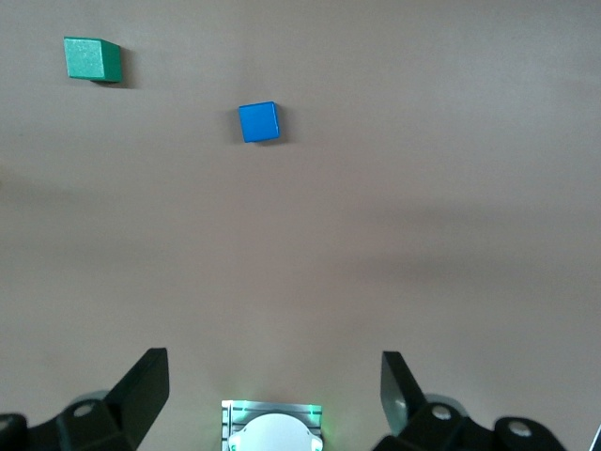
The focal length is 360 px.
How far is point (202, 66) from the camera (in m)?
0.520
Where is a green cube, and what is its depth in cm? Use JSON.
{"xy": [92, 58], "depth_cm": 46.9}
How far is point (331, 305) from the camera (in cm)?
63.9
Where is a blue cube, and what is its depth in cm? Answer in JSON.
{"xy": [259, 124], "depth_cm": 49.9}
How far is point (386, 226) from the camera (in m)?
0.597
